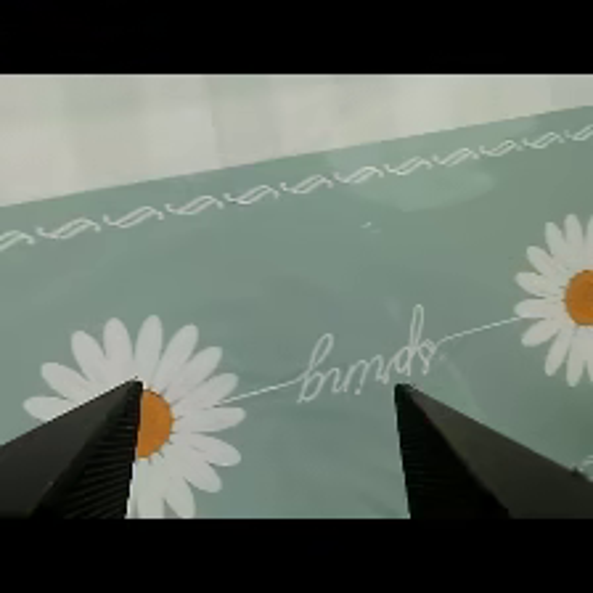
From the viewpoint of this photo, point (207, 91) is 366 mm away.
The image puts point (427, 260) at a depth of 408 mm.
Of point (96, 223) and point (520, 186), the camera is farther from point (520, 186).
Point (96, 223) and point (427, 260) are 205 mm apart.
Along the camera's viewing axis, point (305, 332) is 383 mm out.
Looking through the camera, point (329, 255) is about 388 mm away.
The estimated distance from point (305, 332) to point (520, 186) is 182 mm.
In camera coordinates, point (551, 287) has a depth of 437 mm.
